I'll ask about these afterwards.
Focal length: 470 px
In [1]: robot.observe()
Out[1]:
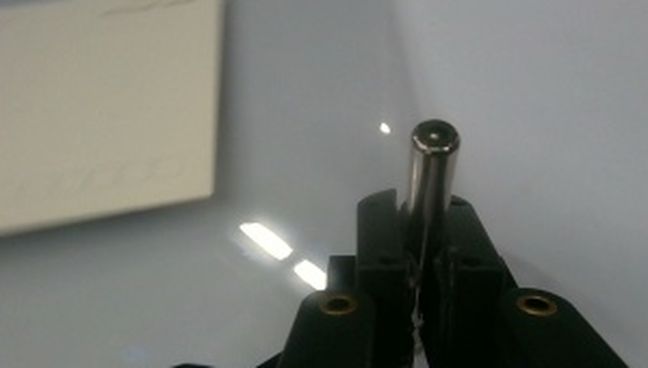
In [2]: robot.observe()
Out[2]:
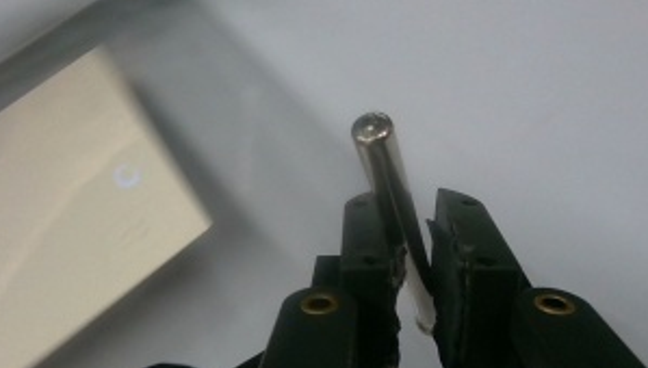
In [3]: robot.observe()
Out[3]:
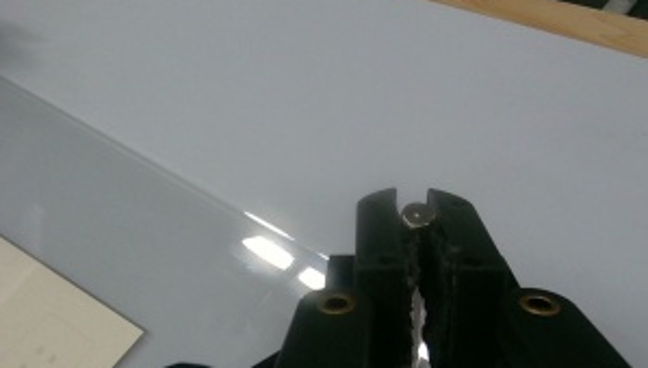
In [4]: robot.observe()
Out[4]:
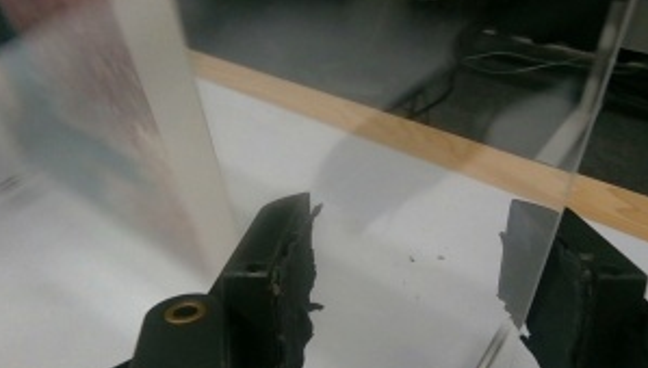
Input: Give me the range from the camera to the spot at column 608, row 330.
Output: about 68 millimetres
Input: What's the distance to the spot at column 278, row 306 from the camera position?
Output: about 74 millimetres
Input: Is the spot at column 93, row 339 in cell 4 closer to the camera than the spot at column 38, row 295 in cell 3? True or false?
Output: false
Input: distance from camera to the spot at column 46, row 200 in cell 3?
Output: about 201 millimetres
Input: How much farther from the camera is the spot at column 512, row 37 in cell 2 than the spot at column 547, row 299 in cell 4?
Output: 158 millimetres
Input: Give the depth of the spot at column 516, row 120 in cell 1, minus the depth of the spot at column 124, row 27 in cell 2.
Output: -191 millimetres
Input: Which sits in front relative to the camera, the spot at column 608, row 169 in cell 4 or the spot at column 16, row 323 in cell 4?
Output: the spot at column 16, row 323 in cell 4
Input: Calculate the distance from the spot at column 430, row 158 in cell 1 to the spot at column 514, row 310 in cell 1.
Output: about 28 millimetres
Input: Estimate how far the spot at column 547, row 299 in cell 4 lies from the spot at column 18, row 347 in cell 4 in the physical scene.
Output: about 252 millimetres
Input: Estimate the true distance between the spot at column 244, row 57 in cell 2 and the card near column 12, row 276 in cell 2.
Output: about 164 millimetres
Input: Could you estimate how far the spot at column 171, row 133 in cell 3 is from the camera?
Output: about 221 millimetres
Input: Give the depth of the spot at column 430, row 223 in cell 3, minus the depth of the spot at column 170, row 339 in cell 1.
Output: -43 millimetres
